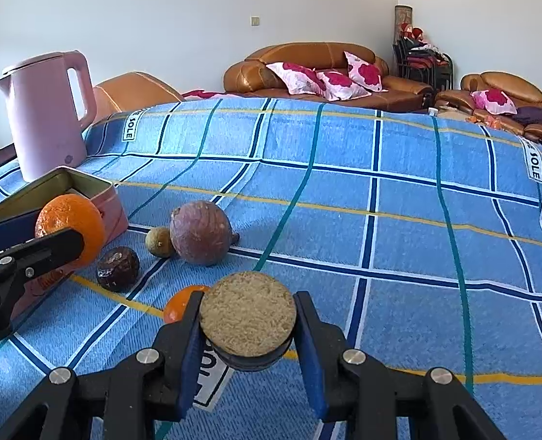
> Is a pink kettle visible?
yes
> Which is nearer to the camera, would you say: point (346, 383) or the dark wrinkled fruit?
point (346, 383)
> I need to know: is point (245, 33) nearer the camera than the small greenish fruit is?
no
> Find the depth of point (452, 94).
around 256.5cm
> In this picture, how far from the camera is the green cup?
not in the image
